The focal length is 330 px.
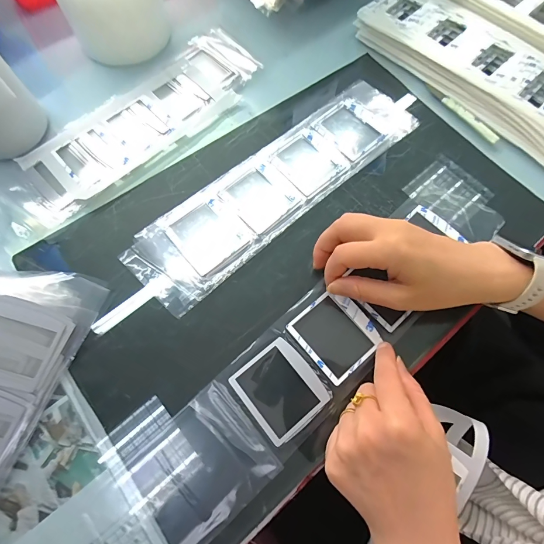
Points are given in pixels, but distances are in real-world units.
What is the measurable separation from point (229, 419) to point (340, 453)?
94 millimetres

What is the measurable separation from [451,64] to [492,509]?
44.9 centimetres

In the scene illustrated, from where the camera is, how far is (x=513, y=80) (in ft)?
1.181

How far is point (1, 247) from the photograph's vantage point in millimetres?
327

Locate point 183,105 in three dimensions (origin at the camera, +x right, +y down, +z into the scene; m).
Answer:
(-0.101, -0.189, 0.372)

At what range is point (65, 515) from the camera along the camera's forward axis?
0.807 feet

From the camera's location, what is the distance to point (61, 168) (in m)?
0.346

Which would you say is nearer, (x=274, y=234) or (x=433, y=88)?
(x=274, y=234)

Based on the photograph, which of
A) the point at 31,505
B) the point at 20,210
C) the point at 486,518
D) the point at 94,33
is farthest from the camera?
the point at 94,33

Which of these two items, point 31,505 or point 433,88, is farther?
point 433,88

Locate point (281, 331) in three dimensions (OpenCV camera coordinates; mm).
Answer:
(9, 53, 291)

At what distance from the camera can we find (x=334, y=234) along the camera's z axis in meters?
0.276

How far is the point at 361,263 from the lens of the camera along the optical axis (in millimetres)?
255

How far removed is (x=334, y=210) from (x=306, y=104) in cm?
14.6

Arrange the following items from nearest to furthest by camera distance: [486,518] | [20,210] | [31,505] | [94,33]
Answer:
[31,505] → [486,518] → [20,210] → [94,33]

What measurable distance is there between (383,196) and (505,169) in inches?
5.53

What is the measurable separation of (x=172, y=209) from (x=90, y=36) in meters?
0.236

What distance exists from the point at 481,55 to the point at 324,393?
0.416 metres

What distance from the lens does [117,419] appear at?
0.272 m

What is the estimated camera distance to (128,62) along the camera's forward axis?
404mm

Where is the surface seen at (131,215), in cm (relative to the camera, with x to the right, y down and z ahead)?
(-14.1, -5.7, 33.0)

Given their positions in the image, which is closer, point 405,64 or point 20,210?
point 20,210

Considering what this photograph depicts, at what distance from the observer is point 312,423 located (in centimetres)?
26.8
